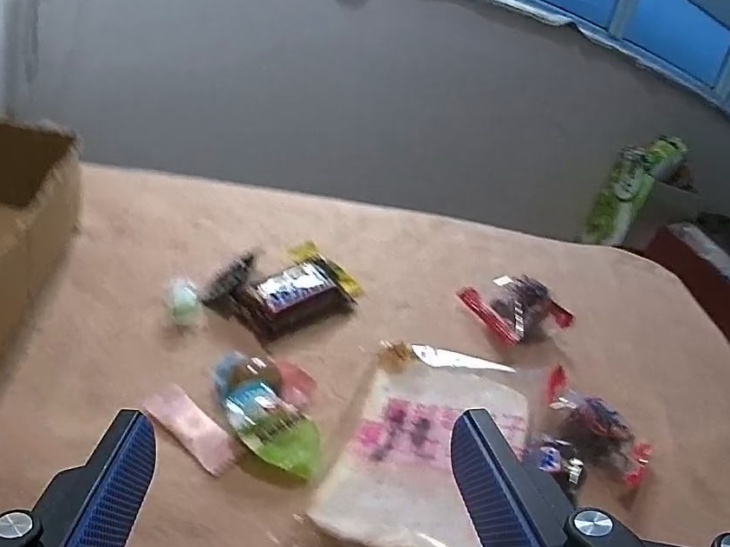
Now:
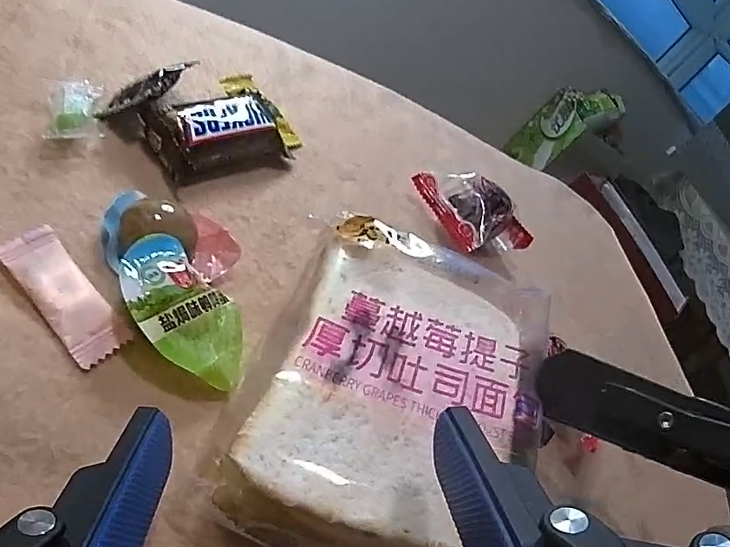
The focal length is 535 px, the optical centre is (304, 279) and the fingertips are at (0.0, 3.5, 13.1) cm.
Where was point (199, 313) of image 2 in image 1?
[285, 429]
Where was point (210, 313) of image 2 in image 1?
[293, 428]
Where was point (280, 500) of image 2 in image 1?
[340, 538]
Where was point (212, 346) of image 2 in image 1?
[298, 449]
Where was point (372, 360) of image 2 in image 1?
[403, 443]
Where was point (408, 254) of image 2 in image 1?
[432, 365]
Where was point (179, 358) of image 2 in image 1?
[275, 460]
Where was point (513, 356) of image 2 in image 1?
[513, 424]
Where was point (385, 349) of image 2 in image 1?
[412, 434]
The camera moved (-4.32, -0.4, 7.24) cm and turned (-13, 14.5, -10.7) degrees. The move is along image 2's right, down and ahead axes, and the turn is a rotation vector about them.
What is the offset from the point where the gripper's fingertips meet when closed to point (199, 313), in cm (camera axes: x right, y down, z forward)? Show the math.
Same point in image 1: (285, 429)
Lens distortion: small
With the camera's turn undone = (285, 429) rotated by (13, -14.5, 10.7) degrees = (132, 289)
Shift in x = 132 - 199 = -67 px
Pixels from centre = 132 - 304 = -172 px
Depth = (focal length · move right - pixels from centre · move ahead) / shift = (535 · (-4.32) - (-172) · 7.24) / (-67) = (-2311.2 - (-1245.28)) / (-67) = -1065.92 / (-67) = 15.9 cm
Right of the camera = (x - centre x) · depth / focal length = (199 - 304) · 15.9 / 535 = -3.1 cm
Down from the camera = (y - centre y) · depth / focal length = (313 - 279) · 15.9 / 535 = 1.0 cm
From the fingertips = (right, down, depth) - fingertips = (-3.1, 1.0, 15.9) - (0.0, 3.5, 13.1) = (-3.1, -2.5, 2.8) cm
Would closing now pinch that exact spot? no
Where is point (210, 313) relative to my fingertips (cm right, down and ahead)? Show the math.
Same point in image 1: (293, 428)
Lens distortion: small
With the camera's turn undone = (293, 428) rotated by (13, -14.5, 10.7) degrees = (140, 289)
Shift in x = 140 - 210 = -70 px
Pixels from centre = 140 - 304 = -164 px
Depth = (focal length · move right - pixels from centre · move ahead) / shift = (535 · (-4.32) - (-164) · 7.24) / (-70) = (-2311.2 - (-1187.36)) / (-70) = -1123.84 / (-70) = 16.1 cm
Right of the camera = (x - centre x) · depth / focal length = (210 - 304) · 16.1 / 535 = -2.8 cm
Down from the camera = (y - centre y) · depth / focal length = (313 - 279) · 16.1 / 535 = 1.0 cm
From the fingertips = (right, down, depth) - fingertips = (-2.8, 1.0, 16.1) - (0.0, 3.5, 13.1) = (-2.8, -2.5, 3.0) cm
Would closing now pinch that exact spot? no
